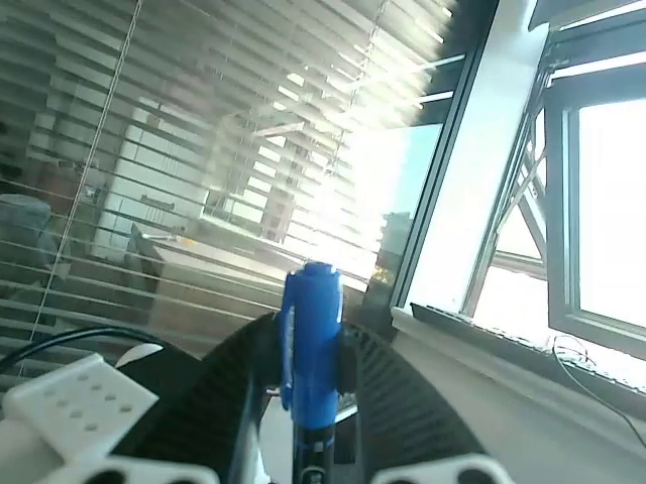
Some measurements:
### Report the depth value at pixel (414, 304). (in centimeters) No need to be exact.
Roughly 68 centimeters

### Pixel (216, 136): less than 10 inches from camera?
No

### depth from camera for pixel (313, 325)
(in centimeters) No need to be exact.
Roughly 12 centimeters

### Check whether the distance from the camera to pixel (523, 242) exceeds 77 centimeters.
Yes

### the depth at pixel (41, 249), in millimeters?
Roughly 548 millimeters

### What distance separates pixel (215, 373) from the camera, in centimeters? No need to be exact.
Roughly 10 centimeters

